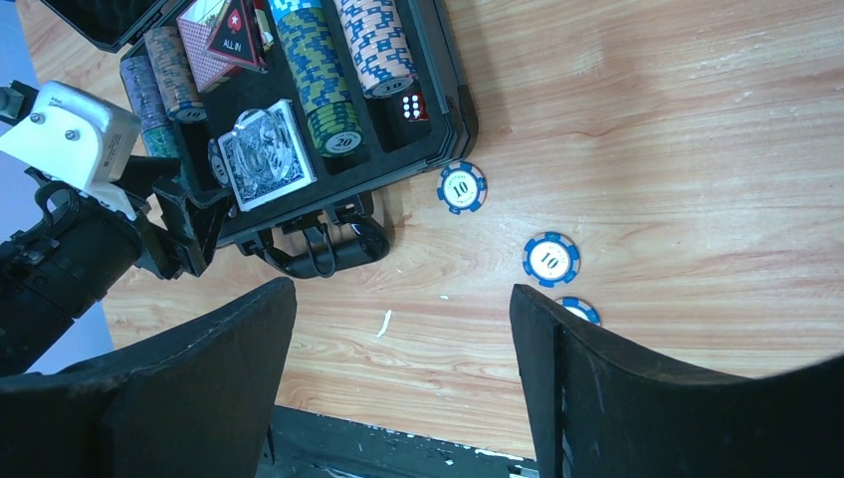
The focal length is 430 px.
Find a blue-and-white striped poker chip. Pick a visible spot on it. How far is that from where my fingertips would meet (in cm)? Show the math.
Where the fingertips would meet: pixel (400, 288), depth ≈ 14.9 cm
Blue-and-white striped poker chip: pixel (552, 254), depth ≈ 30.1 cm
Forward = object depth - fingertip depth = 30.1 - 14.9 = 15.2 cm
Right of the fingertips ≈ 10.1 cm
Down from the fingertips ≈ -0.5 cm
Distance = sqrt(forward^2 + right^2 + down^2) = sqrt(15.2^2 + 10.1^2 + (-0.5)^2) = 18.3 cm
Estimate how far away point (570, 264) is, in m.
0.30
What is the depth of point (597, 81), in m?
0.27
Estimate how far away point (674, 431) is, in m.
0.05
